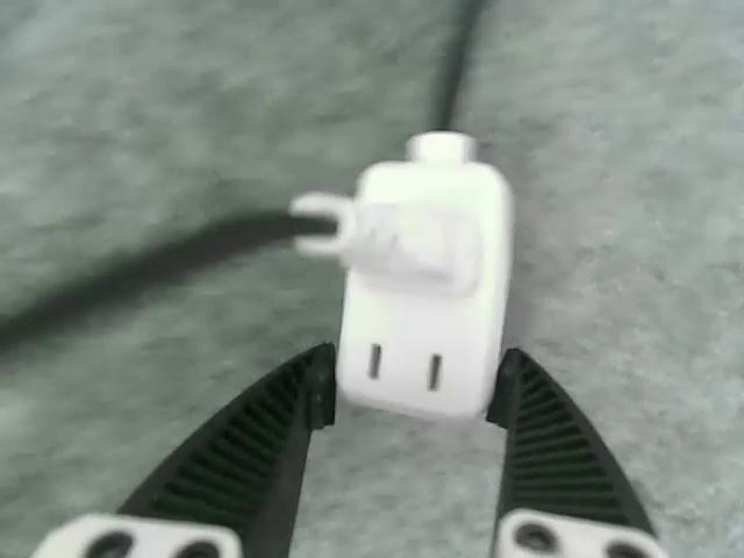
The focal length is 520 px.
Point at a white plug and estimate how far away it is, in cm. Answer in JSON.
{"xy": [412, 320], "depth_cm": 11.0}
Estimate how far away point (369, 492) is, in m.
0.14
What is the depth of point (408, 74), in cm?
12.6
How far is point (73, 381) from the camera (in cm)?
11.8
